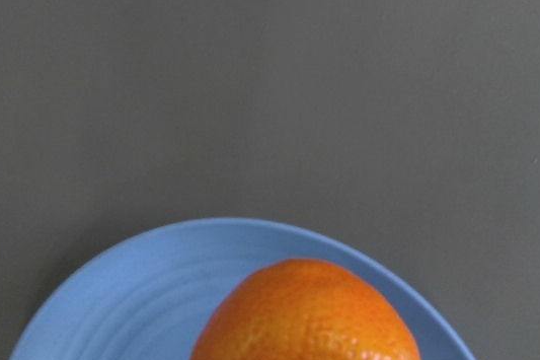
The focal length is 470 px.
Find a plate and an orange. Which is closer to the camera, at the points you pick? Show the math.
Plate: at (122, 325), depth ~ 23.9 cm
Orange: at (304, 325), depth ~ 13.3 cm
Compare the depths: 13.3 < 23.9
Answer: orange
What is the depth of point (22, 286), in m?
0.26
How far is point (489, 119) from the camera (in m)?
0.22
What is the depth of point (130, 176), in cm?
24.7
